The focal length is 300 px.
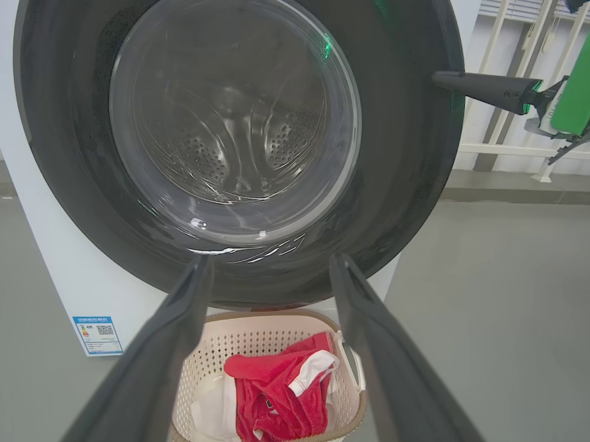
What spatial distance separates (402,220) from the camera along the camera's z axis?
46.7 centimetres

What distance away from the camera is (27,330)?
0.56 meters

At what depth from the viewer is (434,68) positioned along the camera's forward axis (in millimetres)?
368

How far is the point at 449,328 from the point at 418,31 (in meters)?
0.72

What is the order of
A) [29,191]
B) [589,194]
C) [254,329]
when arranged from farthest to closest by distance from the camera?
[589,194] → [254,329] → [29,191]

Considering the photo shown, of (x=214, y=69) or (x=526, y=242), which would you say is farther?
(x=526, y=242)

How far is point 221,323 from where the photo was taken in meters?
0.54

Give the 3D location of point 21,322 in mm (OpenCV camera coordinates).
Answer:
(-584, 217, 569)

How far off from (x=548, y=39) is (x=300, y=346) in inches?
63.43

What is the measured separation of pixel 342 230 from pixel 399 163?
13.0 cm

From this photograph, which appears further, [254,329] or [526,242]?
[526,242]

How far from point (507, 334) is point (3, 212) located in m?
1.56

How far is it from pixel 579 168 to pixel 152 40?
202.2 centimetres

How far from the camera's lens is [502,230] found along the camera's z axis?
52.59 inches

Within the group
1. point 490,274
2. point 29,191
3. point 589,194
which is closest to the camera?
point 29,191

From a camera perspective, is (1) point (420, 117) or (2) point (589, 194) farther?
(2) point (589, 194)

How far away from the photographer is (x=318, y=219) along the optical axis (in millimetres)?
488

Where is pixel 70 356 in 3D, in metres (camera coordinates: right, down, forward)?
(-0.440, 0.268, 0.533)

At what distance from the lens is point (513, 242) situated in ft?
4.19

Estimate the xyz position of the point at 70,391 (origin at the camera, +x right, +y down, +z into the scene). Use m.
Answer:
(-0.401, 0.306, 0.479)

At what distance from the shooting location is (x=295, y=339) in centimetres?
58.6

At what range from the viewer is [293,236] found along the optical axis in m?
0.49

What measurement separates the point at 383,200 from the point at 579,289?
1.09 meters
